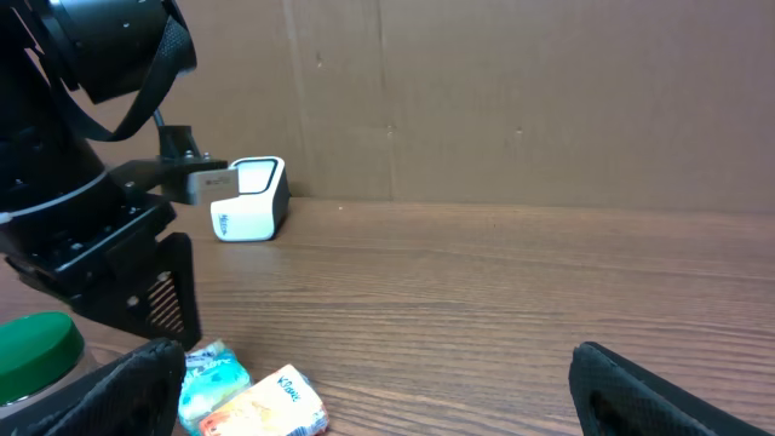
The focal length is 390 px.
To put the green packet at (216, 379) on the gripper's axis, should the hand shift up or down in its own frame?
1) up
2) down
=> 2)
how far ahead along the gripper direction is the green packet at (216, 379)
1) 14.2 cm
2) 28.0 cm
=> 1)
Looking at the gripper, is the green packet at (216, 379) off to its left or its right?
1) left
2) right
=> 1)
